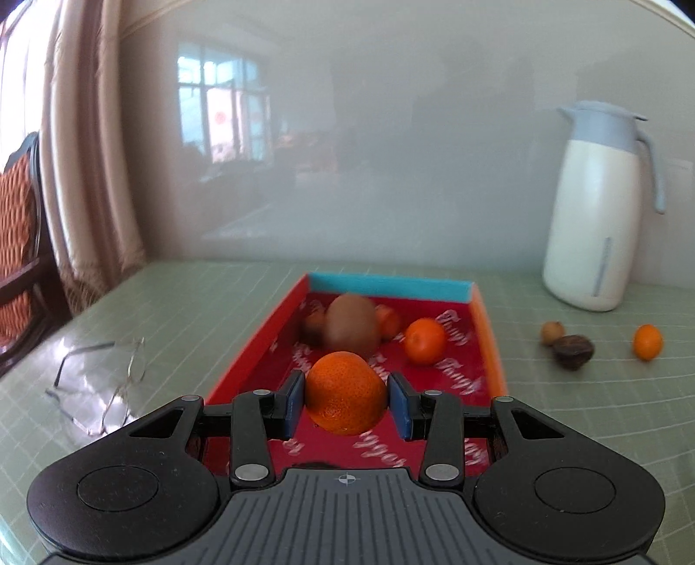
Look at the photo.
Operator: If you stretched a string from the brown fuzzy kiwi at x=351, y=325 straight to the pale green grid-patterned counter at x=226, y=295, how long would it be?
Robot: 224 millimetres
Operator: Which is at less depth: the pale green grid-patterned counter or the small round orange mandarin?
Robot: The small round orange mandarin
Operator: What depth would a depth sensor at the camera report for the brown fuzzy kiwi?
Robot: 261 millimetres
Operator: What depth would a depth sensor at the camera report for the small tan round nut-like fruit?
Robot: 276 millimetres
Operator: How far should the jaws open to grab the small round orange mandarin?
Robot: 37 millimetres
